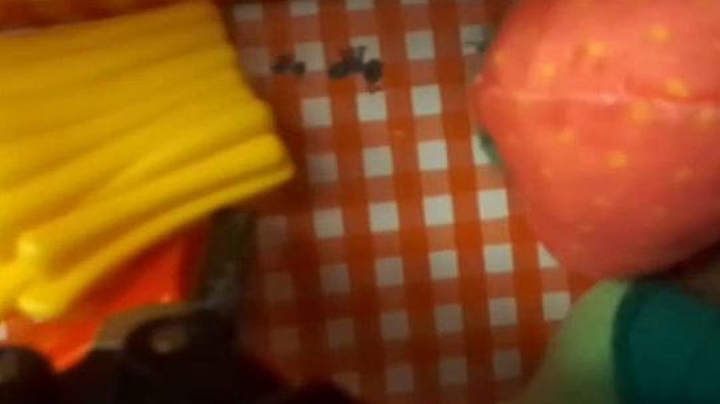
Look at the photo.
real distance the pinky-red strawberry toy located at column 651, row 105 to pixel column 110, row 122	0.086 m
the pinky-red strawberry toy located at column 651, row 105 z distance from camera	0.146 m
the green plushy located at column 666, row 383 range from camera	0.165 m
distance from camera to pixel column 435, row 176	0.201 m
direct distance pixel column 435, row 176–the green plushy located at column 666, row 383	0.061 m
camera distance pixel column 476, row 48 minus pixel column 43, row 174	0.041 m
